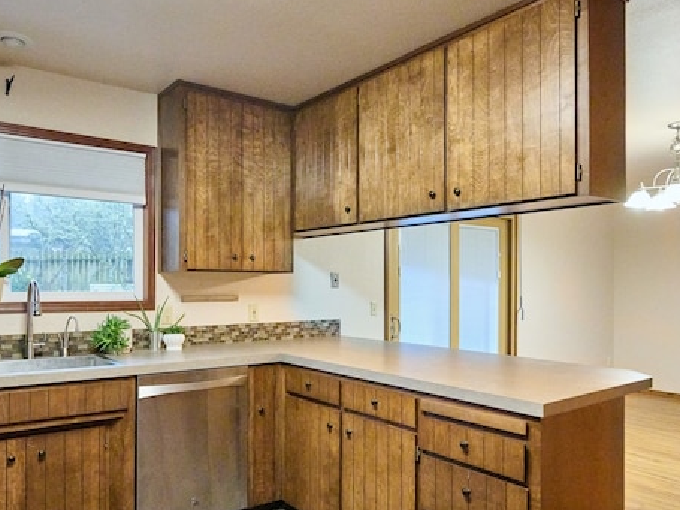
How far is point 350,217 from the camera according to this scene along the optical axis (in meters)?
3.01

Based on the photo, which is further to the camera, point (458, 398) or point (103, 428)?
point (103, 428)

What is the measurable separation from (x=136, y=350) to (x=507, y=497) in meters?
2.03

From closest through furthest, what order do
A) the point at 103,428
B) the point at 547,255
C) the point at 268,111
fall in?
the point at 103,428 → the point at 268,111 → the point at 547,255

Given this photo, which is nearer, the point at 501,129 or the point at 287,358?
the point at 501,129

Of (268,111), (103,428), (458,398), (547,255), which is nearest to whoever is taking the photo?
(458,398)

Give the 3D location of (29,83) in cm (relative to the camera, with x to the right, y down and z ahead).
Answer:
(-163, -90, 275)

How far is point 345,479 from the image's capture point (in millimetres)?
2476

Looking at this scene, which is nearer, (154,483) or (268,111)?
(154,483)

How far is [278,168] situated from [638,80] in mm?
2051

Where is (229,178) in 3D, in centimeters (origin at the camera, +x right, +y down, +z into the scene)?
(-65, -44, 313)

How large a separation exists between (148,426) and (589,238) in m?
5.51

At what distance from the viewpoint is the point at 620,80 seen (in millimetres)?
2169

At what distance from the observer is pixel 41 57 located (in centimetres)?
262

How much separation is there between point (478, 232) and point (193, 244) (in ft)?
9.60

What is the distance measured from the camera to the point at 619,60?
2.17 m

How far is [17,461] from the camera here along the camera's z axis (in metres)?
2.13

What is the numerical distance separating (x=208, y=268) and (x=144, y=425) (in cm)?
94

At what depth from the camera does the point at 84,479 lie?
2.30 metres

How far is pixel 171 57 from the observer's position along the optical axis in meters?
2.66

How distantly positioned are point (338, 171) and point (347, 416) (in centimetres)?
137

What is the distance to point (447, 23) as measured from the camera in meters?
2.39

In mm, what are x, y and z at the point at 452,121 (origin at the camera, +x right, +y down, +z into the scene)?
(495, -592, 2472)
